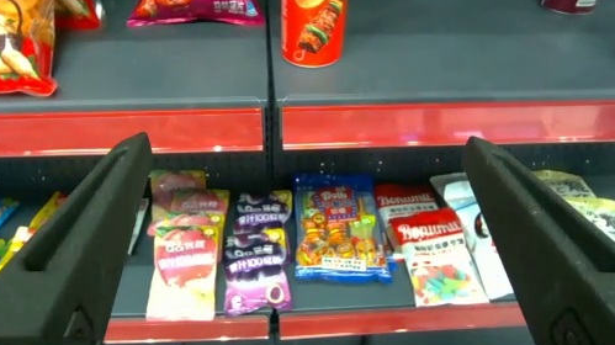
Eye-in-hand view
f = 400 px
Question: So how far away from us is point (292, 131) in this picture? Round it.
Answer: 37 cm

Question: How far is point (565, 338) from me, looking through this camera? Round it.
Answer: 9 cm

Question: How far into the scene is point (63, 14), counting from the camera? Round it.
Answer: 47 cm

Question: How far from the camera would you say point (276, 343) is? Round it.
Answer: 76 cm

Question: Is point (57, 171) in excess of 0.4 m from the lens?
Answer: Yep

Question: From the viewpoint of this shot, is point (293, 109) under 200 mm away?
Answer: Nope

